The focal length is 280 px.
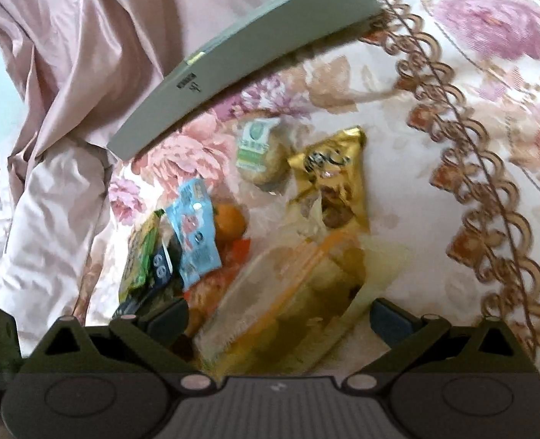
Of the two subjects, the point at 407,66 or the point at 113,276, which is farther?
the point at 113,276

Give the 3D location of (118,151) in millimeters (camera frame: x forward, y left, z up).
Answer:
(319, 194, 88)

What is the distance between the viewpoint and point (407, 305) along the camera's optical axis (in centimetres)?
13.2

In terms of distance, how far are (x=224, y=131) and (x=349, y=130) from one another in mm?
123

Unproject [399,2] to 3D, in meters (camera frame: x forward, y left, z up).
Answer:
(0.159, -0.102, 0.177)

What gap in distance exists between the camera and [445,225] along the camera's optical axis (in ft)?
0.45

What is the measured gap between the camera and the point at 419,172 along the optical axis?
161 mm

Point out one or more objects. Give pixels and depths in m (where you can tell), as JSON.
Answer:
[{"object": "large clear yellow-orange bag", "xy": [295, 306]}, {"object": "orange fruit", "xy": [230, 222], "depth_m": 0.227}, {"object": "gold packet", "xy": [333, 180], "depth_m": 0.192}]

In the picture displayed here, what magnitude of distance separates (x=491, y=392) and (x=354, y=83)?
20.8 centimetres

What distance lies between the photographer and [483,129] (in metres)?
0.13

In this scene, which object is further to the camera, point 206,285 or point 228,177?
point 228,177

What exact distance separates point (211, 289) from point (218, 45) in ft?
0.59

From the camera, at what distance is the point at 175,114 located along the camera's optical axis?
252mm

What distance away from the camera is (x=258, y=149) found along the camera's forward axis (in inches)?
8.84

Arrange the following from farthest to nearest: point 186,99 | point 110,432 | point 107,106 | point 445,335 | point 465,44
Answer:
point 107,106 > point 186,99 > point 465,44 > point 445,335 > point 110,432

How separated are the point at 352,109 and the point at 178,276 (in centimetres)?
20.7

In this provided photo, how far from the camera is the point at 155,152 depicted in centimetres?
31.9

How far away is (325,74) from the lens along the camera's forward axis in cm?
19.4
